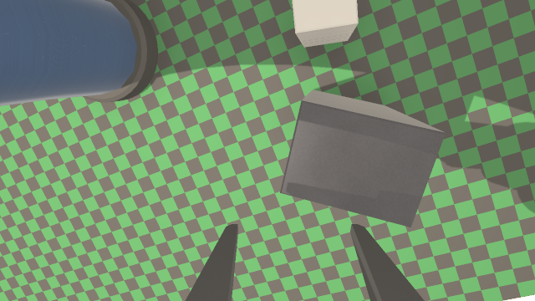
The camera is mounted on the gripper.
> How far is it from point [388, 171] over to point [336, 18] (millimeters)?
85 mm
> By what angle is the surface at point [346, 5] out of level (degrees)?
0 degrees
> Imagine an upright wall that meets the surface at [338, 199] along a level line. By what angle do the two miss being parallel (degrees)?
90 degrees
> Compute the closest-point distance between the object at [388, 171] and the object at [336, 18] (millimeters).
33 mm
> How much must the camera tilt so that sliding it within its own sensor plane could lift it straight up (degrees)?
73 degrees
